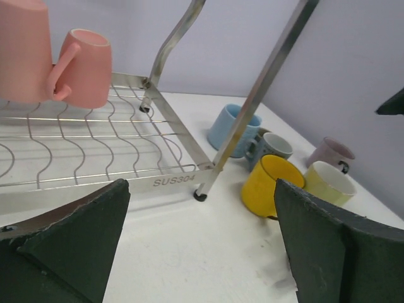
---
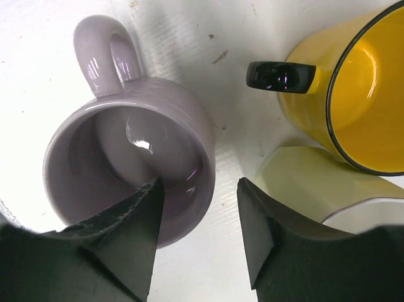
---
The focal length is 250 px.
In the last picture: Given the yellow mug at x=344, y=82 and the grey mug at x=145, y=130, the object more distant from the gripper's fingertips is the yellow mug.
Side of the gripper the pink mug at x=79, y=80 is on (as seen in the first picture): left
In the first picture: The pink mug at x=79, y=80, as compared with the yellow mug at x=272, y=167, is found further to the left in the image.
